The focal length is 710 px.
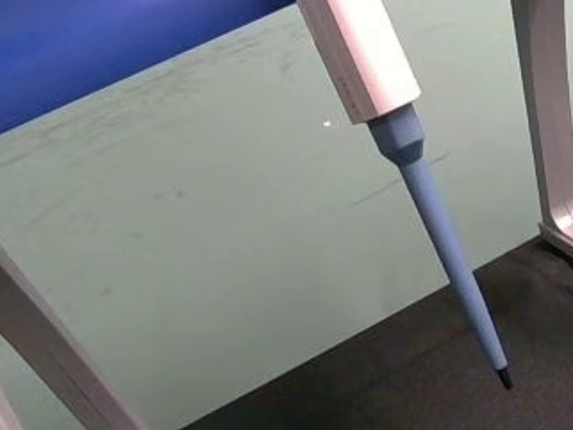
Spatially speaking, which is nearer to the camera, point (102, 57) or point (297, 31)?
point (102, 57)

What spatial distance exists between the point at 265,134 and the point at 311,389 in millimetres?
342

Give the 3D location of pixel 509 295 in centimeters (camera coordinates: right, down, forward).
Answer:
(12.2, 4.4, 37.4)

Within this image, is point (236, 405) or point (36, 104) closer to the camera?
point (36, 104)

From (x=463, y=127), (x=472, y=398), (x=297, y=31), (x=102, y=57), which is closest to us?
(x=102, y=57)

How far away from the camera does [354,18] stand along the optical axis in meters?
0.21

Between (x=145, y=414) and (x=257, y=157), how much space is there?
0.28 m

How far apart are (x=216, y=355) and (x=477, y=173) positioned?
332 millimetres

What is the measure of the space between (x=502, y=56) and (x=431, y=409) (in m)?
0.48

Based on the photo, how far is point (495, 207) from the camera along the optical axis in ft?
2.49

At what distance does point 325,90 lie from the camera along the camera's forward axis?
67.1cm

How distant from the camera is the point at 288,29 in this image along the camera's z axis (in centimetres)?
64.4

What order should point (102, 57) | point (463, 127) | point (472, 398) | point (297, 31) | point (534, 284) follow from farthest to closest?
point (463, 127) → point (297, 31) → point (534, 284) → point (472, 398) → point (102, 57)

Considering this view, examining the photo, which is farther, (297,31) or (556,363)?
(297,31)

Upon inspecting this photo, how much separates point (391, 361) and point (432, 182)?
15.5 centimetres

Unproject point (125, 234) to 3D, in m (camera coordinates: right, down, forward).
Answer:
(-0.146, 0.018, 0.665)

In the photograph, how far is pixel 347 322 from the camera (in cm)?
75.2

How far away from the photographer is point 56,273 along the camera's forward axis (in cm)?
65.9

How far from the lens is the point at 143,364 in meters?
0.70

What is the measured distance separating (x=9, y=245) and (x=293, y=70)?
29.7 cm

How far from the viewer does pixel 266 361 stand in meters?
0.74

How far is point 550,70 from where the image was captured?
0.36 m

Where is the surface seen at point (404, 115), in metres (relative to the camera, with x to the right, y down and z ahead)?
(0.038, -0.032, 0.225)
